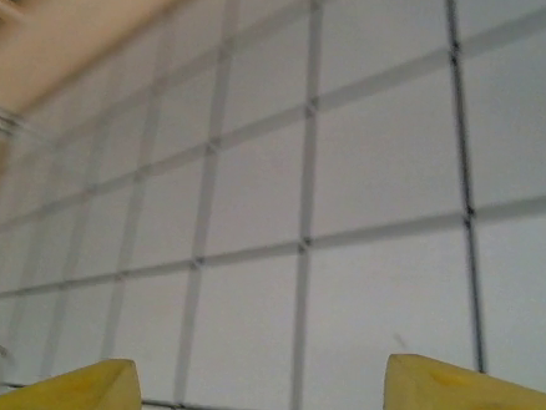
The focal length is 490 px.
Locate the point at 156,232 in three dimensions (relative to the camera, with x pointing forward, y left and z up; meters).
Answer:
(0.417, 0.100, -0.023)

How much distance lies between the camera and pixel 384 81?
0.309m

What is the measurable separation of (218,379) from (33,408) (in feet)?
0.842

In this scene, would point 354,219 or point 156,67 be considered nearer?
point 354,219

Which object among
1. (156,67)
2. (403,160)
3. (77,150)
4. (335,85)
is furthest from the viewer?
(77,150)

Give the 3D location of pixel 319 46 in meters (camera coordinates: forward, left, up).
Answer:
(0.360, -0.034, 0.116)

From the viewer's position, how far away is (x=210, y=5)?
0.490m

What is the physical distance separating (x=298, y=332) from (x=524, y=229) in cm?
13.1

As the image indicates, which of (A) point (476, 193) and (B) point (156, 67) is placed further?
(B) point (156, 67)

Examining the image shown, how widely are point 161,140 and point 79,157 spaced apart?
0.170 meters

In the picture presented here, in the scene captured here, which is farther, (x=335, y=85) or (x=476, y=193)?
(x=335, y=85)

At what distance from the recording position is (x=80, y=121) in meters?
0.612

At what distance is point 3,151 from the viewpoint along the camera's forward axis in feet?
2.688

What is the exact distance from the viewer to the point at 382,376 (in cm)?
24.6

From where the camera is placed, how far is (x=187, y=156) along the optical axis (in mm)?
424

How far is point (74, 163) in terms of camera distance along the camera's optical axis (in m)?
0.578

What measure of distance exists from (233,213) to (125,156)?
0.194 m

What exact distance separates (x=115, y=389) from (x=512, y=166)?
0.717 feet

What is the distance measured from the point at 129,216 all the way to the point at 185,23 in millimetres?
215

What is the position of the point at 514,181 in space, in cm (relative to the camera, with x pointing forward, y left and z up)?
(23.6, -11.4, 1.1)

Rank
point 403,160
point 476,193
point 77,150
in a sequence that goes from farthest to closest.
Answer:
point 77,150
point 403,160
point 476,193

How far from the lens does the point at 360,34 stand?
1.104 ft

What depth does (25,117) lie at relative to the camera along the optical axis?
769 millimetres
